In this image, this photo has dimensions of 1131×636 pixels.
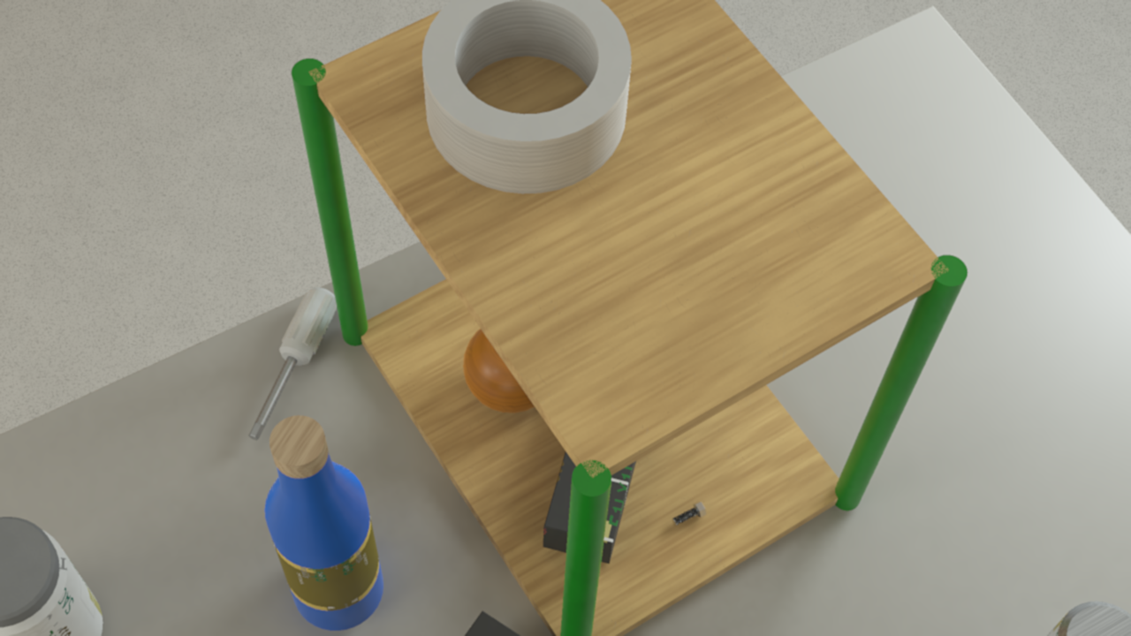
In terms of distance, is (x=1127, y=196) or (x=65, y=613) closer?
(x=65, y=613)

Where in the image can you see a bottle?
[322,529]

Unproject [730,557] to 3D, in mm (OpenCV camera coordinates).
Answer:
(110, 160, 1080)

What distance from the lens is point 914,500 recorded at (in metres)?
1.116

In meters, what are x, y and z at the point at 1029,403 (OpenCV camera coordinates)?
(0.332, 0.061, 1.155)

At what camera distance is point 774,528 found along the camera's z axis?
1091mm

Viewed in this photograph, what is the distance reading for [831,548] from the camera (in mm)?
1097

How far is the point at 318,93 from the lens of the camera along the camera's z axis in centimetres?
90.6

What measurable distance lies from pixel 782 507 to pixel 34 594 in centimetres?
48.5

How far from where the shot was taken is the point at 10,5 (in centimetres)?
250.6

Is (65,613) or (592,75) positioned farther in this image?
(65,613)

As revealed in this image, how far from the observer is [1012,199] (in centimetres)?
124.1

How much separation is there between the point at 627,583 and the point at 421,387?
202mm

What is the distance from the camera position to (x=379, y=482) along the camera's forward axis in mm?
1112

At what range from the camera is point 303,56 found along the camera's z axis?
247.2cm

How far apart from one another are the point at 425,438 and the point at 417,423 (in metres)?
0.012

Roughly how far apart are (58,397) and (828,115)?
129.7 centimetres

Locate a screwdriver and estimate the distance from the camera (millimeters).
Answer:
(299, 345), 1136 millimeters

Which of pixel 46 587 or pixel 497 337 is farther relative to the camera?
pixel 46 587
